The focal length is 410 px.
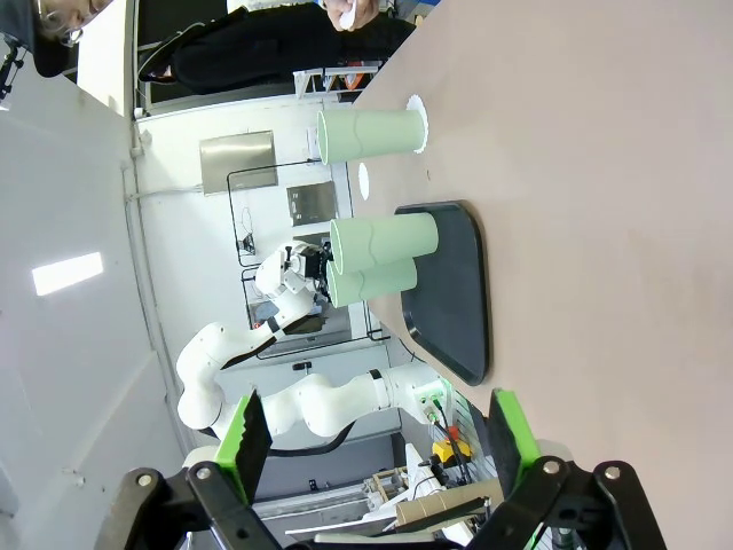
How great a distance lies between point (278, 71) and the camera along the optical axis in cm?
218.2

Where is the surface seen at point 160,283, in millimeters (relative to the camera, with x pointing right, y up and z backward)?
(-2201, 57, -3997)

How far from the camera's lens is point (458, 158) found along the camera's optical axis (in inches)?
21.00

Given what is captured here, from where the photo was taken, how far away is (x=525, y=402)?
1.539 ft

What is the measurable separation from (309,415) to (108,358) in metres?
2.661

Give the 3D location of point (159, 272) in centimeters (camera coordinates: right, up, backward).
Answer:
(-220.7, 17.7, -398.0)

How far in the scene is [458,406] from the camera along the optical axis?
40.71 inches

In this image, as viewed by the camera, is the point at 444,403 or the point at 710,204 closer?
the point at 710,204

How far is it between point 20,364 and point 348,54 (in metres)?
2.612

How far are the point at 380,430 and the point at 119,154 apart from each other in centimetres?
420.0

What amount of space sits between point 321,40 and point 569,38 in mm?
2130

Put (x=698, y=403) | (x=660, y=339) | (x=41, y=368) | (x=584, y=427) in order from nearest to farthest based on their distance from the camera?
(x=698, y=403)
(x=660, y=339)
(x=584, y=427)
(x=41, y=368)

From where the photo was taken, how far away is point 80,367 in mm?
2362

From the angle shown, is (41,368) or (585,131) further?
(41,368)

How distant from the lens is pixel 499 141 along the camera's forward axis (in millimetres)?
429

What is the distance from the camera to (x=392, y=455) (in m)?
5.211

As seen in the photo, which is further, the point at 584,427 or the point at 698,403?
the point at 584,427

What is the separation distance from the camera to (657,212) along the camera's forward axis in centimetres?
24.5

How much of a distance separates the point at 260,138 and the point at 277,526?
3.849m

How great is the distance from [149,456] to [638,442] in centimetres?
389.8

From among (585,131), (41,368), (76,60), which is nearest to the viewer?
(585,131)

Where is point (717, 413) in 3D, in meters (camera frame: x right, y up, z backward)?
(0.240, -0.086, -0.205)

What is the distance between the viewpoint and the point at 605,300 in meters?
0.316
